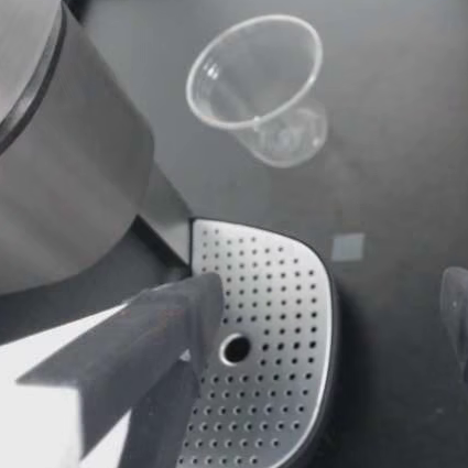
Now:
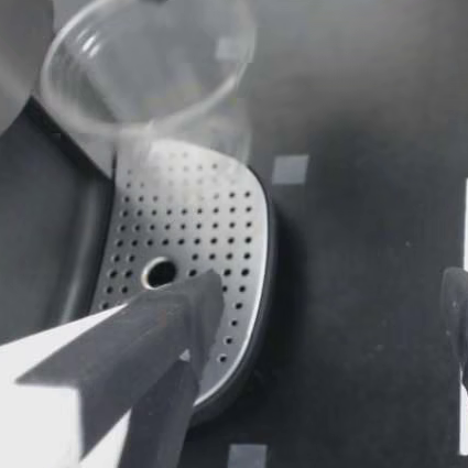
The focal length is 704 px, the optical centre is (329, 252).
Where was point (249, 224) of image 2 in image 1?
[314, 299]
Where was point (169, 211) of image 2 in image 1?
[241, 291]
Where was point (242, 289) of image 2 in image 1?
[311, 359]
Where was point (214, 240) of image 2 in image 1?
[283, 316]
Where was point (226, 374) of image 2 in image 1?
[300, 440]
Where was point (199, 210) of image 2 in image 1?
[268, 289]
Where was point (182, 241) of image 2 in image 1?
[254, 318]
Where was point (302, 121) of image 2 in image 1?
[356, 203]
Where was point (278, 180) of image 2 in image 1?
[337, 257]
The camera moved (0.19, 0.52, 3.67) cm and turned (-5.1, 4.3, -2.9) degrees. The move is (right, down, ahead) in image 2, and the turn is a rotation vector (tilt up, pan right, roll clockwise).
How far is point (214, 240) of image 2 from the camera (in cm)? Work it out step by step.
Match in image 1: (283, 316)
Lens distortion: small
Without the rotation = (283, 316) rotated by (5.1, -4.3, 2.9) degrees = (228, 250)
Disparity in x = 228 - 214 = 14 px
Pixels from centre = 228 - 329 = -101 px
Depth = (focal length * move right - pixels from centre * move ahead) / disparity = (704 * 0.19 - (-101) * 3.67) / 14 = (133.76 - (-370.67)) / 14 = 504.43 / 14 = 36.0 cm
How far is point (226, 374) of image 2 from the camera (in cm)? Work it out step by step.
Match in image 1: (300, 440)
Lens distortion: small
Without the rotation = (300, 440) rotated by (5.1, -4.3, 2.9) degrees = (240, 372)
Disparity in x = 240 - 226 = 14 px
Pixels from centre = 240 - 329 = -89 px
Depth = (focal length * move right - pixels from centre * move ahead) / disparity = (704 * 0.19 - (-89) * 3.67) / 14 = (133.76 - (-326.63)) / 14 = 460.39 / 14 = 32.9 cm
